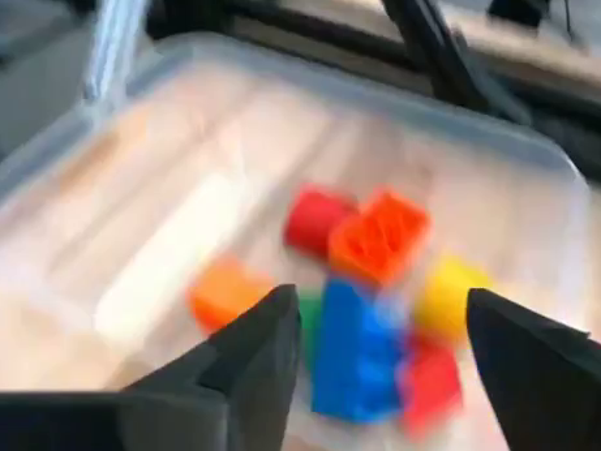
Depth-wise, along the approach, the blue block lies in front of the fingers by 4cm.
Lining the jaws up with the blue block requires a translation of 1cm to the left and 4cm down.
